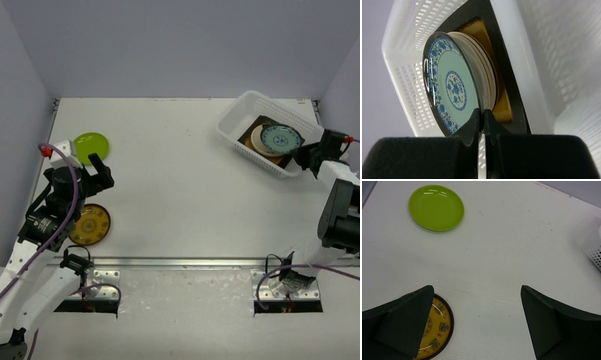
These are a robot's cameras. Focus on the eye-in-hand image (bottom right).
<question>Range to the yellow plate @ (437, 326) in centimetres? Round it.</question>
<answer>33 cm</answer>
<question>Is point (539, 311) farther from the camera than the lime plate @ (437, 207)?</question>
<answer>no</answer>
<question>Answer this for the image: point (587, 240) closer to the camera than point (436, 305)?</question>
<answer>no</answer>
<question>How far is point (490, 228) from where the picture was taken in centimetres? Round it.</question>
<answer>45 cm</answer>
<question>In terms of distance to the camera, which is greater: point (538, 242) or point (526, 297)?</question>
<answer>point (538, 242)</answer>
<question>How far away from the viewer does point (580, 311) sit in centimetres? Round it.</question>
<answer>8 cm</answer>
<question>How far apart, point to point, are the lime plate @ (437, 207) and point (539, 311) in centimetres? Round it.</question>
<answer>41 cm</answer>
